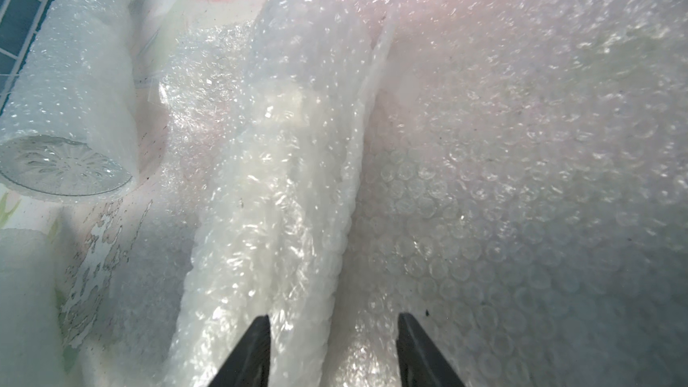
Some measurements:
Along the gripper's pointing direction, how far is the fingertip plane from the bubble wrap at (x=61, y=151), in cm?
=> 13.6 cm.
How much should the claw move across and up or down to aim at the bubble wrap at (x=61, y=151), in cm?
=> Left by 21.3 cm / up by 0.4 cm.
